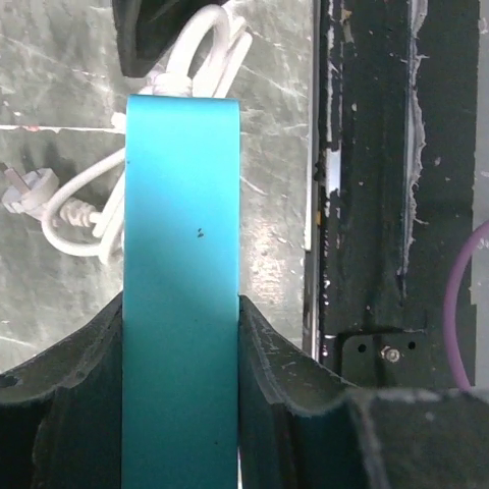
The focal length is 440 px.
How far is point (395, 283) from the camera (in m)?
0.325
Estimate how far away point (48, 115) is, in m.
0.280
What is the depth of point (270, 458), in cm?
6.2
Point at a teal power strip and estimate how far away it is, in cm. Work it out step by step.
Pixel: (181, 204)
Edge pixels: (123, 292), (237, 293)
Apparent size = √((237 − 123)² + (293 − 292)²) = 114 px
Actual size ≈ 3.0 cm
Distance = focal length × actual size / apparent size = 440 × 3.0 / 114 = 11.6 cm
